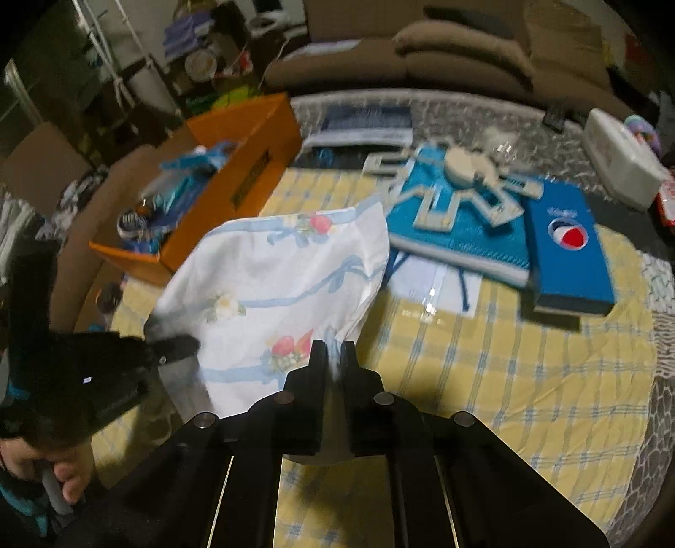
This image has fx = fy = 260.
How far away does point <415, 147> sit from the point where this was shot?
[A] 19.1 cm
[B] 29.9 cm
[B]
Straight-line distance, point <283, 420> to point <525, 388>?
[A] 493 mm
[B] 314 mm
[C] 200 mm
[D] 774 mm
[C]
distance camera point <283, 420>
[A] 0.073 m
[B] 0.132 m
[A]
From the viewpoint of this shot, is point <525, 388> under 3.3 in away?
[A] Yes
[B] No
[B]
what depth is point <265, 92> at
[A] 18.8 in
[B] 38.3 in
[B]
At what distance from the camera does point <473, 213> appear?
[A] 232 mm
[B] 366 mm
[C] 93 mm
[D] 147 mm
[A]
